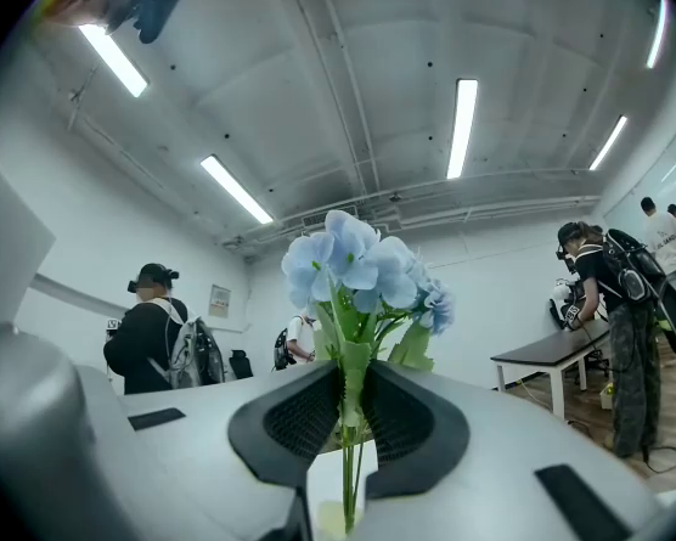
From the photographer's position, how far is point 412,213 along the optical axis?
118.99 inches

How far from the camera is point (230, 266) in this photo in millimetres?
3422

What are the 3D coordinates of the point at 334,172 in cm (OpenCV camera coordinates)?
(-6.6, -146.9, 253.7)

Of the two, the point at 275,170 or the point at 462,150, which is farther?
the point at 275,170

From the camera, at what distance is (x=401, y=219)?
2.690m

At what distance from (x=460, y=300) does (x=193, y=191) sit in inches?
176.14

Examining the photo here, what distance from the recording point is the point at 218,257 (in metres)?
3.164

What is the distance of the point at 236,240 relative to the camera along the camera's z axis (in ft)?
9.937

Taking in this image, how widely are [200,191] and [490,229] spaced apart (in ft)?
16.215

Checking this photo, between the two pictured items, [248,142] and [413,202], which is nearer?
[248,142]

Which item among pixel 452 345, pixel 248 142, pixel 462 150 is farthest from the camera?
pixel 452 345

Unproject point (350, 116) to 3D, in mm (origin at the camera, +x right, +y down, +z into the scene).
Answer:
(116, -1873, 1818)

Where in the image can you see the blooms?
[361,261]

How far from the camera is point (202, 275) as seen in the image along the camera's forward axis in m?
2.768

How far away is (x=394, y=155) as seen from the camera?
240.4cm

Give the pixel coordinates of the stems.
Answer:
(351, 439)

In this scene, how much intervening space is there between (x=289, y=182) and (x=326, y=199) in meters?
0.692

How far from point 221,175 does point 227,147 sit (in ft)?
1.954

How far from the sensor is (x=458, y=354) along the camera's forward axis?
225.9cm
